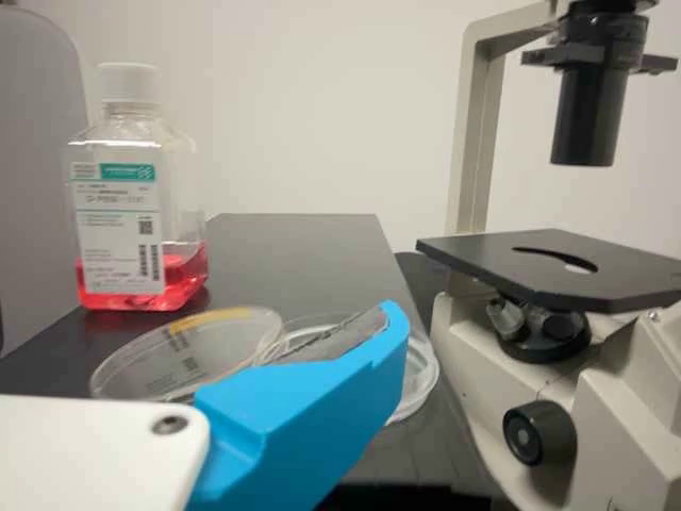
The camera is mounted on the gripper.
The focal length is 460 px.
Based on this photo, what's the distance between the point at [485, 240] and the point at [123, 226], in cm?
about 31.9 cm
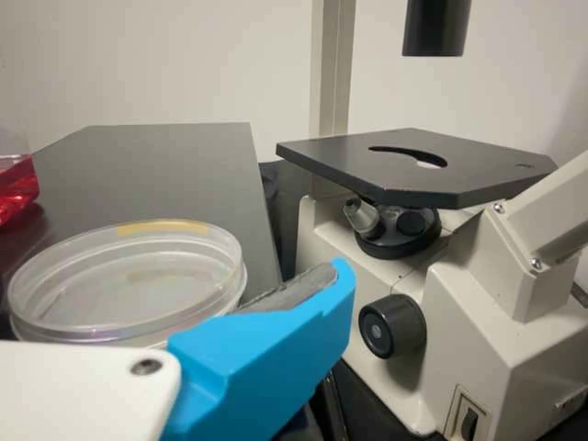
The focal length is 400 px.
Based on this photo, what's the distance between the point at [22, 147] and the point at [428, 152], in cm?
about 31.8 cm
